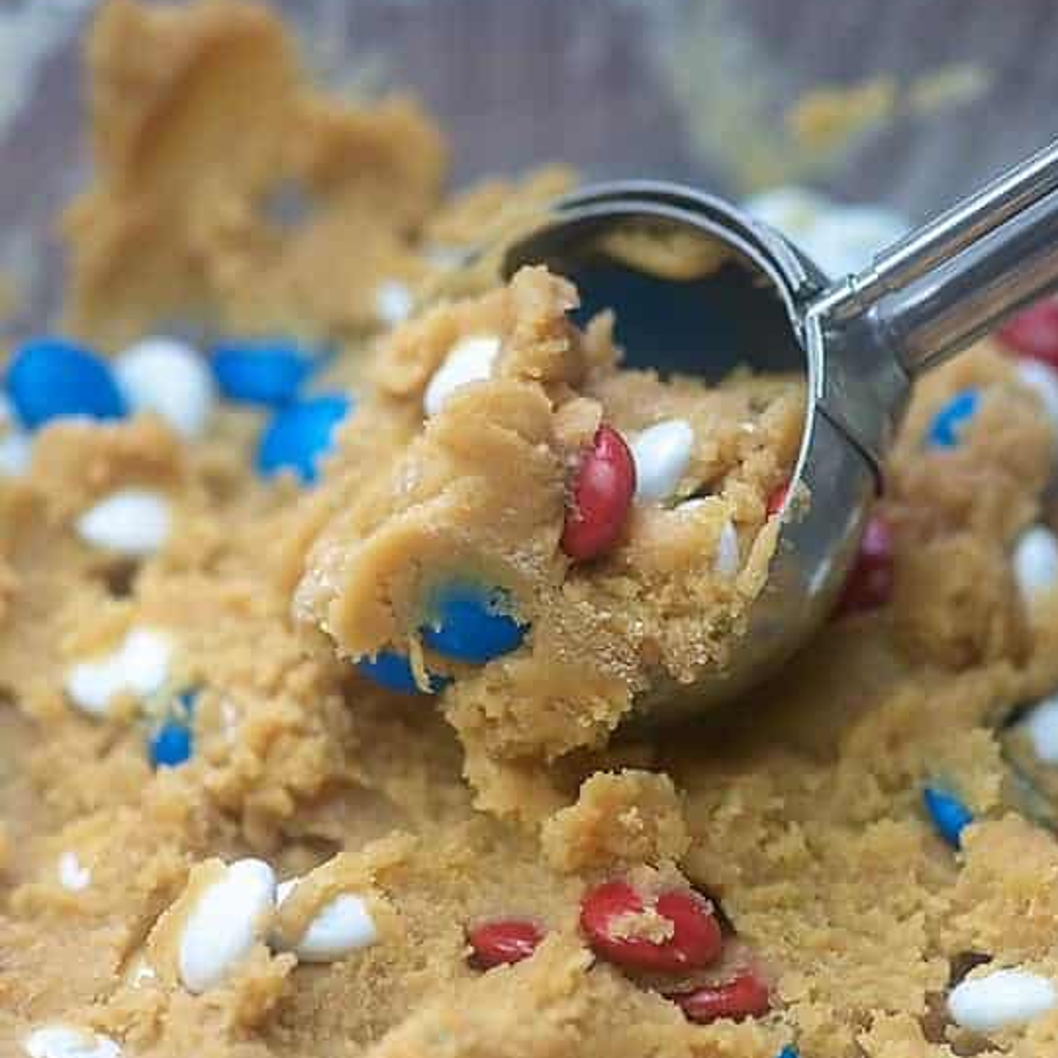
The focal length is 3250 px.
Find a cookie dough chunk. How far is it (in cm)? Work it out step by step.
Location: (512, 537)
Edges: (328, 631), (798, 396)
Size in pixels = sqrt((798 - 328)^2 + (631 - 396)^2) = 525 px
Real size ≈ 4.9 cm
Distance from the camera = focal length * real size / size in pixels = 3250 * 4.9 / 525 = 30.3 cm
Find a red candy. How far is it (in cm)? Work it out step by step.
Location: (637, 947)
Edges: (580, 915), (721, 945)
Size in pixels = sqrt((721 - 580)^2 + (945 - 915)^2) = 144 px
Real size ≈ 1.3 cm
Distance from the camera = focal length * real size / size in pixels = 3250 * 1.3 / 144 = 29.3 cm
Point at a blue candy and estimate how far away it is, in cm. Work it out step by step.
Location: (263, 369)
Edges: (212, 371), (320, 365)
Size in pixels = sqrt((320 - 212)^2 + (371 - 365)^2) = 108 px
Real size ≈ 1.3 cm
Distance from the camera = focal length * real size / size in pixels = 3250 * 1.3 / 108 = 39.1 cm
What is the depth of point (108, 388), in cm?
36.5
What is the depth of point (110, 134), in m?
0.377
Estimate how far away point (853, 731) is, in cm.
32.0
